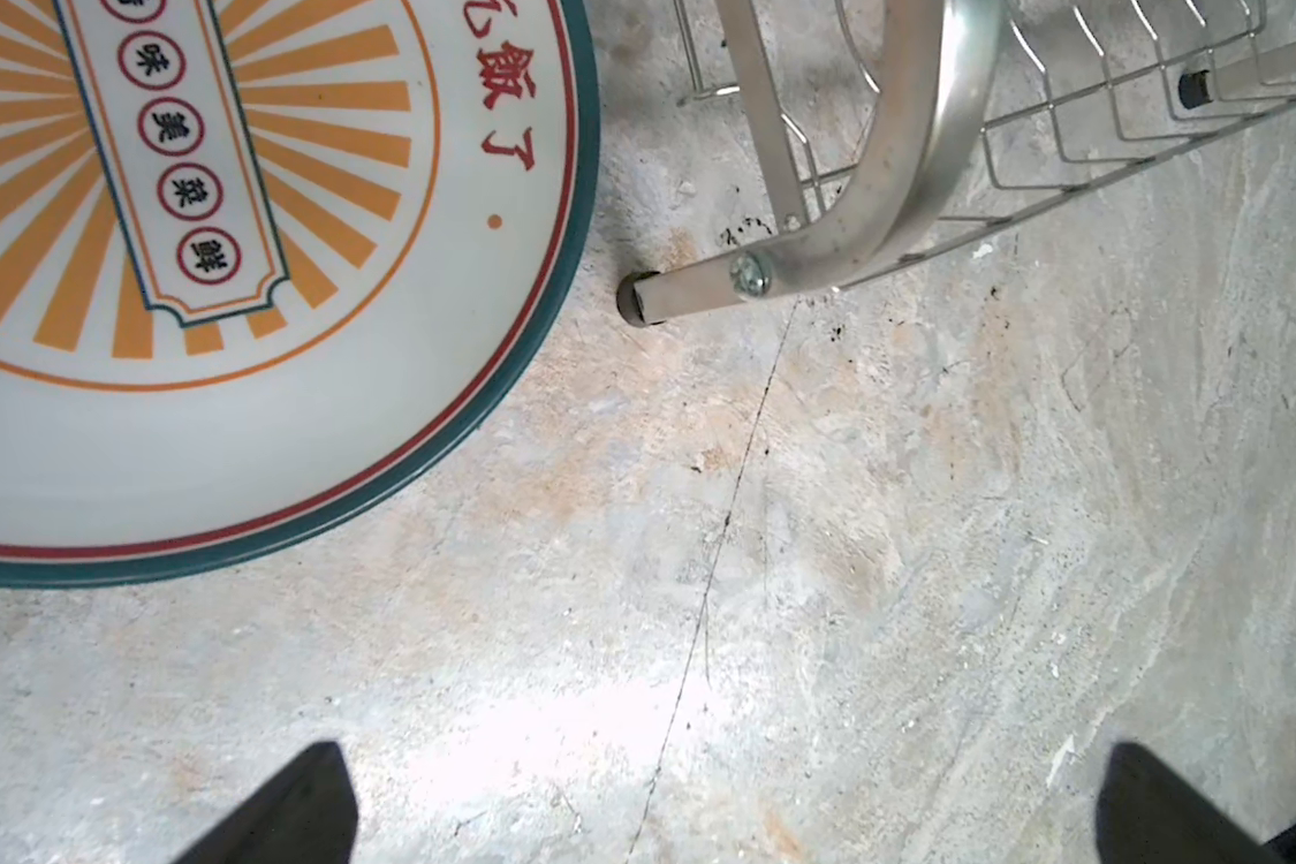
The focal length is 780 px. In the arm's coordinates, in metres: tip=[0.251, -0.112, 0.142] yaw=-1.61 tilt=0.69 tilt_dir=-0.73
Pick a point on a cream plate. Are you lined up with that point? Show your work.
Cream plate: at (113, 58)
Going straight down, the gripper lands at: (484, 554)
Error right in the picture ≈ -0.083 m
Error up in the picture ≈ 0.112 m
Picture right, in the arm's axes = (cos(yaw), sin(yaw)) = (cos(-1.61), sin(-1.61)) = (-0.039, -0.999)
Picture up, in the arm's axes = (-sin(yaw), cos(yaw)) = (0.999, -0.039)
Move = error right * picture right + error up * picture up = -0.083 * (-0.039, -0.999) + 0.112 * (0.999, -0.039) = (0.115, 0.079) m
Goal = tip + move = (0.251, -0.112) + (0.115, 0.079) = (0.366, -0.033) m
Length of the move = sqrt(0.115^2 + 0.079^2) = 0.140 m
Lined up (within 0.02 m)? 0.140 >= 0.02, so no
